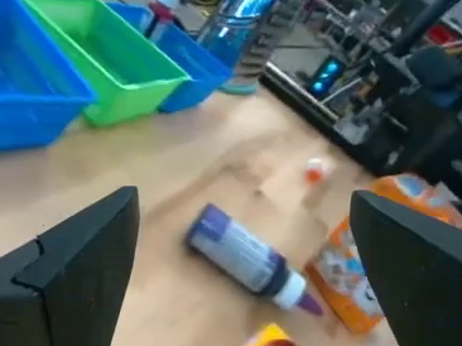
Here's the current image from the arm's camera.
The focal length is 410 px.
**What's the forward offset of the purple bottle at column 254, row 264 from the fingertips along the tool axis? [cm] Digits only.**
19

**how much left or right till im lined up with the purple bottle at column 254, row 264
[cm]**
right 3

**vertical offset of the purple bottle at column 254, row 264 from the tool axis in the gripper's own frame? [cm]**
down 16

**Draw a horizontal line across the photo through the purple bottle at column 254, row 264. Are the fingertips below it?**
no

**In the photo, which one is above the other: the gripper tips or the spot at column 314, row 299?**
the gripper tips

